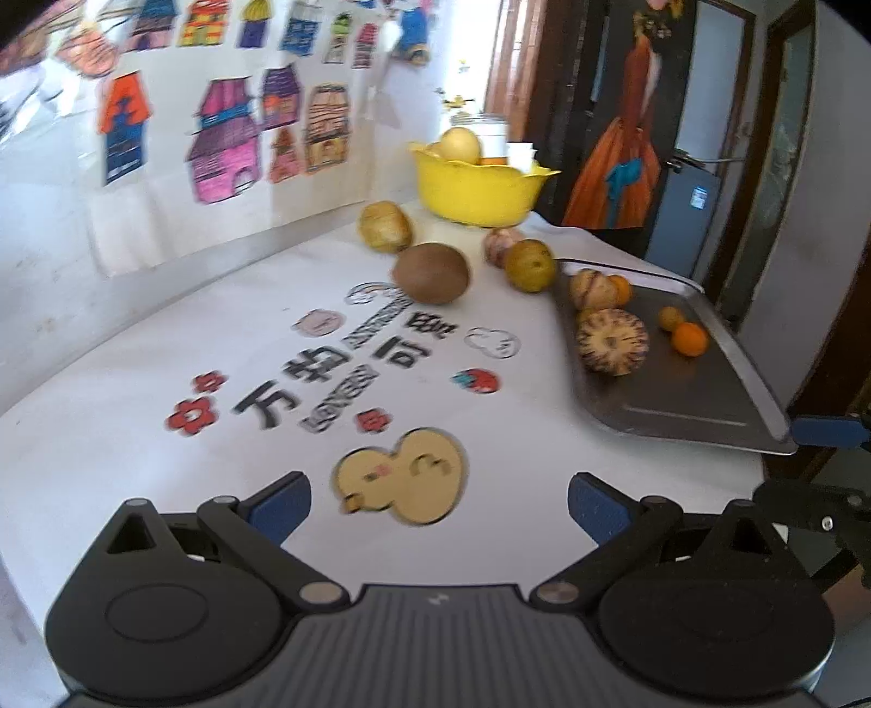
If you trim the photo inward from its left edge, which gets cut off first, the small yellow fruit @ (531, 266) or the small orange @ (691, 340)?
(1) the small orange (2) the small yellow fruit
2
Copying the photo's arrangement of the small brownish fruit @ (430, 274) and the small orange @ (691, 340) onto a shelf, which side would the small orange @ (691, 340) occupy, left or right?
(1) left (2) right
2
